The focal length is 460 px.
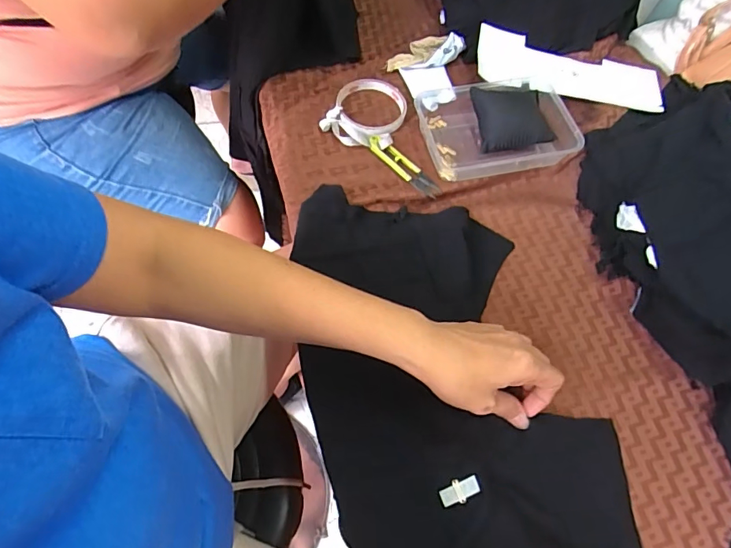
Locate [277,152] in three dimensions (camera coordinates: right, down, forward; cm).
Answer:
(-10.3, -14.3, 53.7)

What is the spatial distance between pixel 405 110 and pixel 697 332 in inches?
14.74

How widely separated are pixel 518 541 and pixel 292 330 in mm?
250

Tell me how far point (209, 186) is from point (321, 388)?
0.41 meters

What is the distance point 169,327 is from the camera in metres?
0.51

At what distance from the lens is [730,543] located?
1.342ft

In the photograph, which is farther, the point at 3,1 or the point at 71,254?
the point at 3,1

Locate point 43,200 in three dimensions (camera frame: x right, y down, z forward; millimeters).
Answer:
(-181, -41, 255)

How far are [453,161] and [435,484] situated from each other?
34.7cm

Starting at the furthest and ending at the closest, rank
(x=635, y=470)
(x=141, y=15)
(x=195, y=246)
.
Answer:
(x=635, y=470), (x=141, y=15), (x=195, y=246)

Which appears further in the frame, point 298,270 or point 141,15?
point 141,15

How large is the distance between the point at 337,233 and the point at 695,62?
56.9cm

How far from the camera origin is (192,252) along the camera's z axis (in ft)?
1.08

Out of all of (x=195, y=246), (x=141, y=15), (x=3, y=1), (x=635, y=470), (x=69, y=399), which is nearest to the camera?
(x=69, y=399)

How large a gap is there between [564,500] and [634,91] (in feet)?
1.63

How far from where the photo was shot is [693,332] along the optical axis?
0.43 meters

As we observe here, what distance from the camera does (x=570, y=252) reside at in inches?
20.23

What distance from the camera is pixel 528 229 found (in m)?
0.53

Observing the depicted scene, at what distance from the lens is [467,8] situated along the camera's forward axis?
0.62m

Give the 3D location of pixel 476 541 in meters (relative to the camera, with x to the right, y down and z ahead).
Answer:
(0.089, 0.216, 0.378)

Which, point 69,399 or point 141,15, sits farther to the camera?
point 141,15

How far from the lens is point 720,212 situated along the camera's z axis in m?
0.41

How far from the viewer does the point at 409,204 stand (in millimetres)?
513
